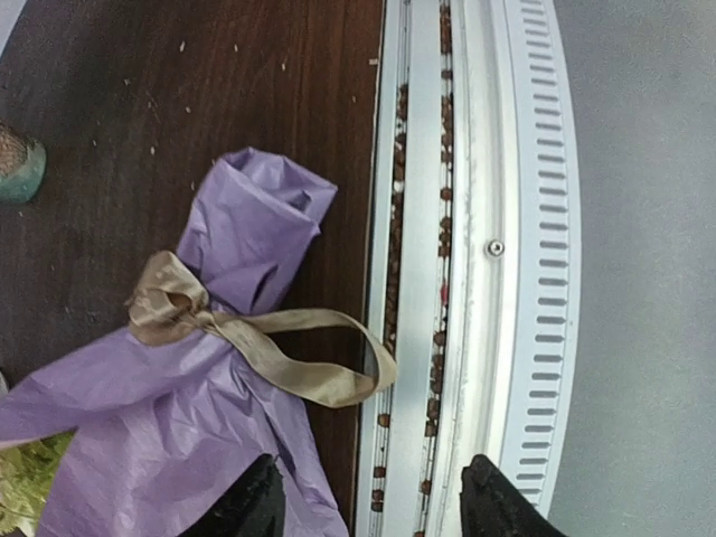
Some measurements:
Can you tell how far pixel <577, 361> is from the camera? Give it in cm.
Roughly 19.8 cm
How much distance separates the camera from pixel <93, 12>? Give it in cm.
Roughly 30.9 cm
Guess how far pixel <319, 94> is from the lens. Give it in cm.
Roughly 23.9 cm
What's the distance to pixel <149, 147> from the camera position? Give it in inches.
Roughly 10.5 in
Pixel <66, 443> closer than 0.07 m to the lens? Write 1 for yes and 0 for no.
0
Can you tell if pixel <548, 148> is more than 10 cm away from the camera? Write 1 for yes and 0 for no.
1
